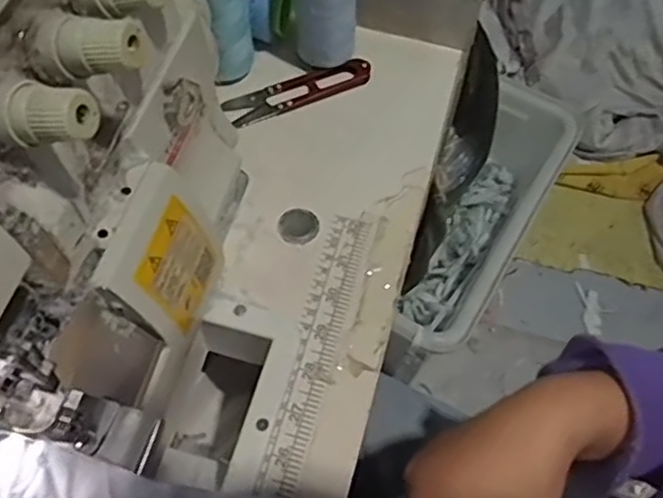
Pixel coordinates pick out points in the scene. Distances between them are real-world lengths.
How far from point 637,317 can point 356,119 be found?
0.995m

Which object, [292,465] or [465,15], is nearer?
[292,465]

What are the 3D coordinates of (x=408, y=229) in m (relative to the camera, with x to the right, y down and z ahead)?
(0.051, -0.013, 0.438)

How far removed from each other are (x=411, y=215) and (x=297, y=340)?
0.382ft

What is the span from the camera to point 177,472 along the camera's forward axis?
1.282 feet

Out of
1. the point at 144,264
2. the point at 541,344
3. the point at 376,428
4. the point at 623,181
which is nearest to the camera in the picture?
the point at 144,264

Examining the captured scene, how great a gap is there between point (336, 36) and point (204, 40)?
0.128 m

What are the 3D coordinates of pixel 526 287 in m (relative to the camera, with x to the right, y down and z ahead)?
(0.385, 0.076, 1.311)

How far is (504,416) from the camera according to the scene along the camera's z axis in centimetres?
36.5

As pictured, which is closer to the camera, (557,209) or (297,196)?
(297,196)

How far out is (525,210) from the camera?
1036mm

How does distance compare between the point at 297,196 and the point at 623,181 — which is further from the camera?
the point at 623,181

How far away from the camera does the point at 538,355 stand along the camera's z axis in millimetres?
1274

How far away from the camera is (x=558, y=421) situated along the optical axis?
1.150 ft

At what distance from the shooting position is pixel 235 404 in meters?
0.495

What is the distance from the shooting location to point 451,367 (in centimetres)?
123.4

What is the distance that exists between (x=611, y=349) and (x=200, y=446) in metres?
0.272

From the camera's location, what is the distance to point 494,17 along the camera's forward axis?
4.757 ft

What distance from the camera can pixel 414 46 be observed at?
1.704 feet

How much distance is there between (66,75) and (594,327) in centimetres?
121.3

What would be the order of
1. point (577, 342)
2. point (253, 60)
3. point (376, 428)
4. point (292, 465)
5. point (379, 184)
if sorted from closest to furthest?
1. point (292, 465)
2. point (577, 342)
3. point (379, 184)
4. point (253, 60)
5. point (376, 428)

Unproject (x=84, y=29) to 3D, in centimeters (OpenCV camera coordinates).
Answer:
(-8.6, -7.6, 23.1)

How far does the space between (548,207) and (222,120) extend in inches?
44.12
